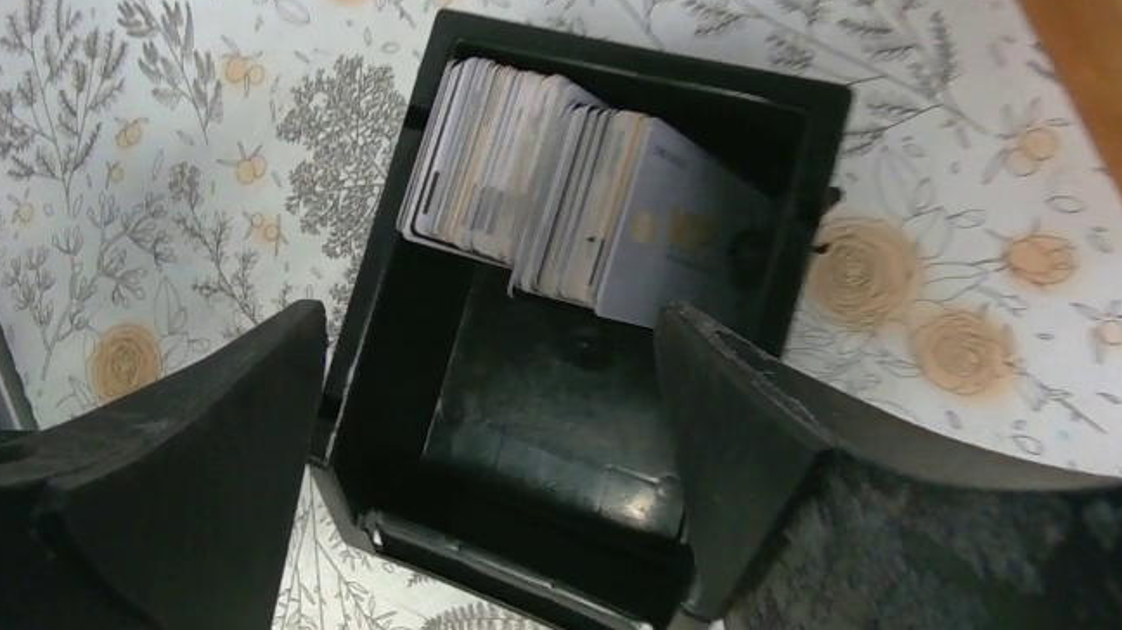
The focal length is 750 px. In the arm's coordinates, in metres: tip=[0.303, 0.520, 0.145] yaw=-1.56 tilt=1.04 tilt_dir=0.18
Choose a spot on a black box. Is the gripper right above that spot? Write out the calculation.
Black box: at (494, 461)
Going straight down, the gripper lands at: (591, 322)
Gap right in the image ~ -0.038 m
Gap up in the image ~ -0.052 m
Image right, in the arm's axes = (cos(yaw), sin(yaw)) = (cos(-1.56), sin(-1.56)) = (0.011, -1.000)
Image up, in the arm's axes = (-sin(yaw), cos(yaw)) = (1.000, 0.011)
Move = gap right * image right + gap up * image up = -0.038 * (0.011, -1.000) + (-0.052) * (1.000, 0.011) = (-0.052, 0.037) m
Target = tip + move = (0.303, 0.520) + (-0.052, 0.037) = (0.251, 0.557) m
Distance to move = sqrt((-0.052)**2 + 0.037**2) = 0.064 m
Lined up (within 0.02 m)? 0.064 >= 0.02, so no
